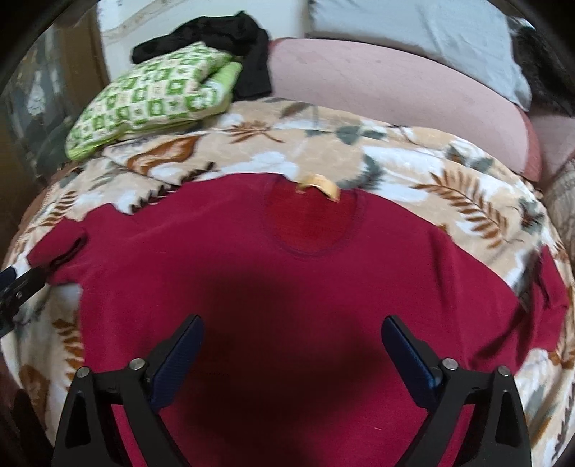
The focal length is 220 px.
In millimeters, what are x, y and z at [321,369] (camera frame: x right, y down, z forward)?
(22, 78, 136)

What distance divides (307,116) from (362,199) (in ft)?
0.859

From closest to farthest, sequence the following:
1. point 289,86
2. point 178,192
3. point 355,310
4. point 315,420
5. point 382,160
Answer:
1. point 315,420
2. point 355,310
3. point 178,192
4. point 382,160
5. point 289,86

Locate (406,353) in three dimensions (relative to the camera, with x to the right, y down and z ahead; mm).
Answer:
(51, 43, 80)

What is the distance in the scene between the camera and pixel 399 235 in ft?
0.656

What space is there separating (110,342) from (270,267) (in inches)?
6.12

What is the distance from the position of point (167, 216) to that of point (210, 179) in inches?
2.72

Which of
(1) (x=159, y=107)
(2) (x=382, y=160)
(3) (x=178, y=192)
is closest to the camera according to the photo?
(3) (x=178, y=192)

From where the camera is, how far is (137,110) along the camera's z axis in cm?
30.4

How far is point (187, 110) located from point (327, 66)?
0.288m

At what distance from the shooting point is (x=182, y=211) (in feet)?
0.700

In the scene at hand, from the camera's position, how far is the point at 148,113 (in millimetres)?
313

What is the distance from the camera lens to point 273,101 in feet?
1.227

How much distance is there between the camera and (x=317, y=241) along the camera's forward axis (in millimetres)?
193

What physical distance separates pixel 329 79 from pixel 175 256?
420mm

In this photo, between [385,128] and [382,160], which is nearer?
[382,160]

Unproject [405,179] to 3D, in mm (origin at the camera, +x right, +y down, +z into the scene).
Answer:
(163, -106, 268)

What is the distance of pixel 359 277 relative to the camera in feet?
0.569

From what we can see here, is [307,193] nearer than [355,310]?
No

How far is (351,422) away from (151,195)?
0.343 metres

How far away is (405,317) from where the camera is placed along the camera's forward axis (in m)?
0.153

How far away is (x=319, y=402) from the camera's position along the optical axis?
0.121 meters

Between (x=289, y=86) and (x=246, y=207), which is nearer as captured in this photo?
(x=246, y=207)
